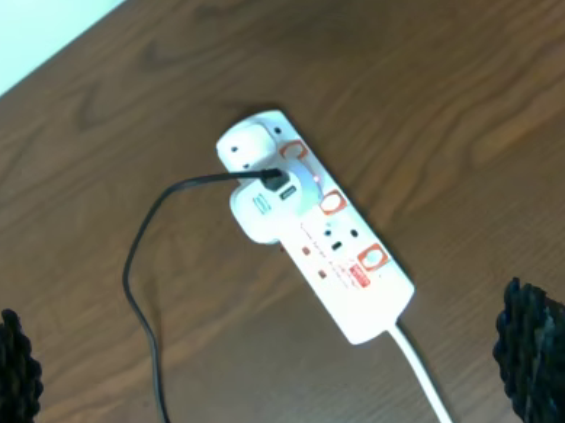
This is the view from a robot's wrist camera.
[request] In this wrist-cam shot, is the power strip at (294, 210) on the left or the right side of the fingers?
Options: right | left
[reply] right
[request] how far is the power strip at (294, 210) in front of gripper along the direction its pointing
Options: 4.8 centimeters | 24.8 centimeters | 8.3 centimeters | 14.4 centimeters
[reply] 24.8 centimeters
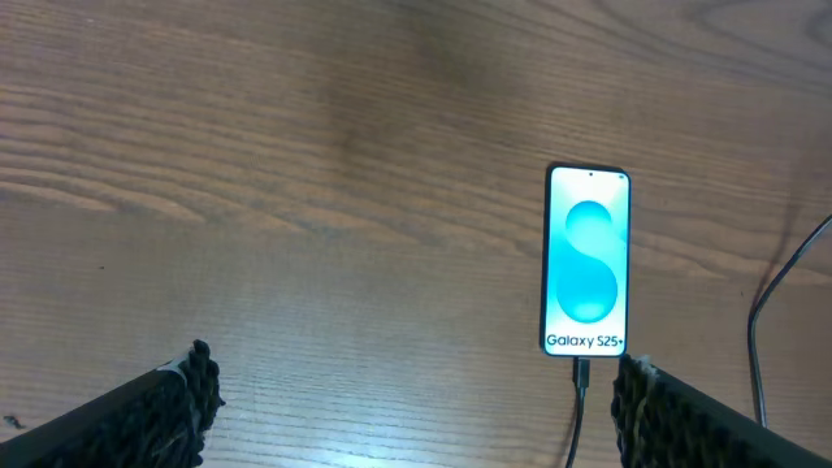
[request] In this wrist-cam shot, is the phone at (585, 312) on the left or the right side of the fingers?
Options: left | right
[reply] right
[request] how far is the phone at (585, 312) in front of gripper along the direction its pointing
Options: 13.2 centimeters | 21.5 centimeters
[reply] 21.5 centimeters
